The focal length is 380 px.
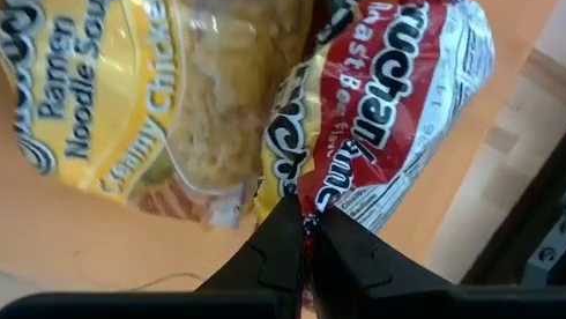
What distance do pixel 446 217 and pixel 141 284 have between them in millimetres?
181

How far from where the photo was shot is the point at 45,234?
0.634 feet

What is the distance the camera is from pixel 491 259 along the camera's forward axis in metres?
0.232

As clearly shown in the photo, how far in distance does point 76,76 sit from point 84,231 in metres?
0.101

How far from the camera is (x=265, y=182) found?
0.110 metres

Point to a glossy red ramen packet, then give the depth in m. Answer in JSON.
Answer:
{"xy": [397, 97], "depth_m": 0.097}

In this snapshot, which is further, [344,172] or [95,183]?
[95,183]

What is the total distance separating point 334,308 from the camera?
0.075m

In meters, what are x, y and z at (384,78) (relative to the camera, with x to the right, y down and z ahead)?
(0.026, -0.021, 0.097)

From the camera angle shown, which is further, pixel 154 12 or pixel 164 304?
pixel 154 12

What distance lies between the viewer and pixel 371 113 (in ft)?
0.318

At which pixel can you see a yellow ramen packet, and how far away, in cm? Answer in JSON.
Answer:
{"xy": [143, 74], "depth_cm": 13.0}

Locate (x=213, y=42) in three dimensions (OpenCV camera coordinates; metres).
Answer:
(-0.024, -0.041, 0.130)

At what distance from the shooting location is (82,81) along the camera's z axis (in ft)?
0.422

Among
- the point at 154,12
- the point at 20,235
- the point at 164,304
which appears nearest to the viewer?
the point at 164,304

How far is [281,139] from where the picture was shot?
0.340ft

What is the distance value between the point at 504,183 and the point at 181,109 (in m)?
0.189

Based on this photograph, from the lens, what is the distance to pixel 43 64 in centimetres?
12.4

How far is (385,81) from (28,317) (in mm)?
87
